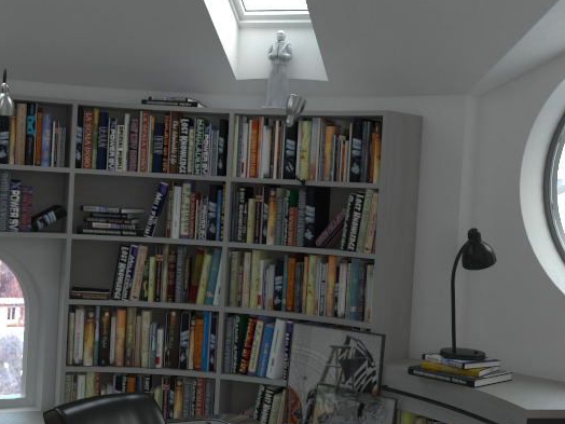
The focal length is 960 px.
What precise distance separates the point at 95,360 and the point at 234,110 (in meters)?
1.67

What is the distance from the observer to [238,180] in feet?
18.1

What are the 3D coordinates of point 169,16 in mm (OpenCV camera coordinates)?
(-629, -1088, 5334)

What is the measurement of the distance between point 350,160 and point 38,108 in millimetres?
1803

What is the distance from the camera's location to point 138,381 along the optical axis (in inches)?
222

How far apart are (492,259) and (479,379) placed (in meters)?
0.63

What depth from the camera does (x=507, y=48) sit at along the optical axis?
4.72 meters

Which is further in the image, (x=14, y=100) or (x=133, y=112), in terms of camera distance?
(x=133, y=112)

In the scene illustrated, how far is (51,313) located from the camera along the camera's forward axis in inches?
229

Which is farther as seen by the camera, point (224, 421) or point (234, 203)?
point (234, 203)

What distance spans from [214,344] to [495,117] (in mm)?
2066

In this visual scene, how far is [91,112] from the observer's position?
5521mm

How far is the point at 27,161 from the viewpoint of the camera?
541 centimetres

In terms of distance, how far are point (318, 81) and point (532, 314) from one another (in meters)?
1.80

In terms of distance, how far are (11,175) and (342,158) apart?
1.97 meters

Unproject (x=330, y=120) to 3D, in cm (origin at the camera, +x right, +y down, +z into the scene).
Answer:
(28, -53, 552)

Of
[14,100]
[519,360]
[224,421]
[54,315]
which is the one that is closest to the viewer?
[224,421]

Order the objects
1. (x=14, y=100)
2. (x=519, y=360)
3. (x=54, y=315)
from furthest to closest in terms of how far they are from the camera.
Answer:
(x=54, y=315), (x=14, y=100), (x=519, y=360)

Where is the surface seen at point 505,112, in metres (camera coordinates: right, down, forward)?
(1.20, -0.53, 5.18)

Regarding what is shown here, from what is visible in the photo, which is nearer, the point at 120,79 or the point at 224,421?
the point at 224,421

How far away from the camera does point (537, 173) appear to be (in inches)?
207

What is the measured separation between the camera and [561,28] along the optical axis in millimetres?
4623

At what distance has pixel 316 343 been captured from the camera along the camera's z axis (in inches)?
209
